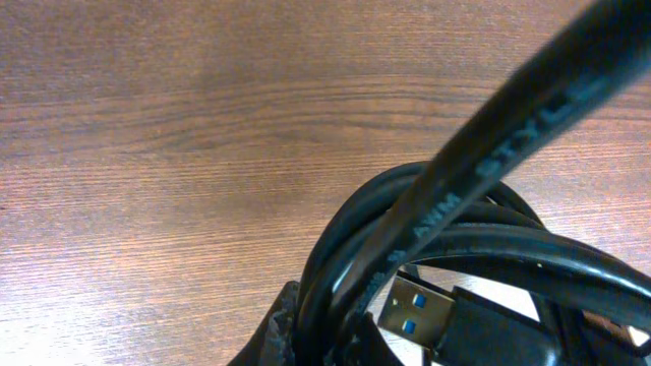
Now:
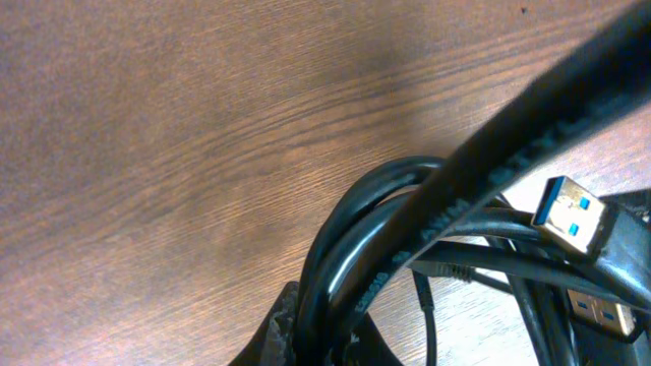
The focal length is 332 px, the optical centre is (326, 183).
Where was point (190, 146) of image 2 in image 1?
[253, 90]
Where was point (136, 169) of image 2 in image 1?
[193, 94]
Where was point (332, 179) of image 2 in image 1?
[377, 168]
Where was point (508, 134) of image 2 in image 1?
on the gripper
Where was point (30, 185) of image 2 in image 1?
[83, 75]
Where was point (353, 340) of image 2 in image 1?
on the gripper
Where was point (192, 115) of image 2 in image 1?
[264, 59]
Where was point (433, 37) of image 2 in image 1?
[518, 62]
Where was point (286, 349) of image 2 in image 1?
on the gripper
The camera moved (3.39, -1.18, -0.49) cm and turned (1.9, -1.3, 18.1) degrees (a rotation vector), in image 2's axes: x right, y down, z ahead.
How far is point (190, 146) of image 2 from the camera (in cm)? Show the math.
In image 1: (253, 90)
Lens distortion: small
With the camera's turn undone = (253, 90) rotated by (-1.9, 1.3, -18.1) degrees = (238, 128)
Shift in x = 238 − 190 = 48 px
Pixels from centre = 238 − 326 = -88 px
Depth = (focal length × move right − pixels from centre × move ahead) ÷ shift = (332 × 3.39 − (-88) × (-0.49)) ÷ 48 = (1125.48 − 43.12) ÷ 48 = 1082.36 ÷ 48 = 22.5 cm
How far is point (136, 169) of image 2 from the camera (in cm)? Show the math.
In image 1: (193, 94)
Lens distortion: small
With the camera's turn undone = (193, 94) rotated by (-1.9, 1.3, -18.1) degrees = (183, 150)
Shift in x = 183 − 136 = 47 px
Pixels from centre = 183 − 326 = -143 px
Depth = (focal length × move right − pixels from centre × move ahead) ÷ shift = (332 × 3.39 − (-143) × (-0.49)) ÷ 47 = (1125.48 − 70.07) ÷ 47 = 1055.41 ÷ 47 = 22.5 cm
